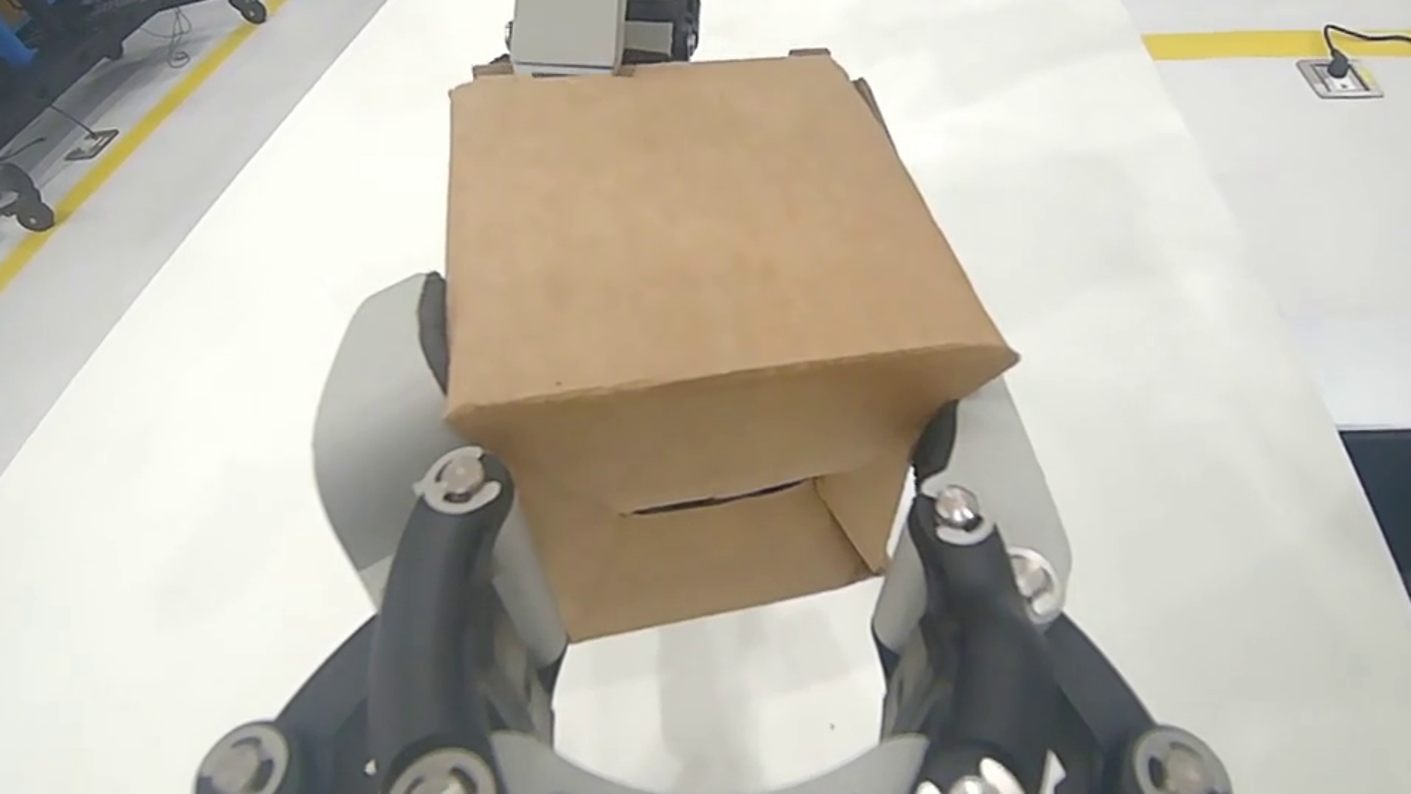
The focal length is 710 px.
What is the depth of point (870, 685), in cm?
22.8
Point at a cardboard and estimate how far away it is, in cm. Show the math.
Position in the image: (714, 314)
Edges: (449, 362), (994, 327)
Size in the image = √((994 − 449)² + (362 − 327)²) = 546 px
Physical size ≈ 7.4 cm
Distance from the camera = focal length × physical size / size in the image = 710 × 7.4 / 546 = 9.6 cm
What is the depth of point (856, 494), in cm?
13.8
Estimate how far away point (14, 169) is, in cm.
154.4
